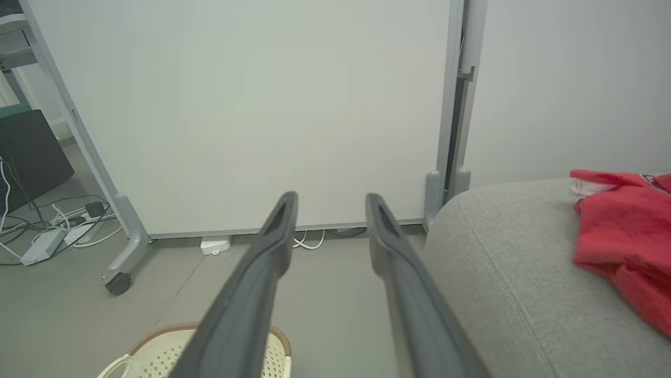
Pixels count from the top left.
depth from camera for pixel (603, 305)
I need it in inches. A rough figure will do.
8 inches

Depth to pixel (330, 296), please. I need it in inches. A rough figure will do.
26 inches

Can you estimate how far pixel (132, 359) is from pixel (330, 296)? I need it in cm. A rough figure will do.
42 centimeters

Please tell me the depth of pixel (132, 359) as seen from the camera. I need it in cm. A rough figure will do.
42 centimeters

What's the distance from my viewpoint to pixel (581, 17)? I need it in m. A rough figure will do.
0.51 meters

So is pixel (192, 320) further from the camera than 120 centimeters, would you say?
no

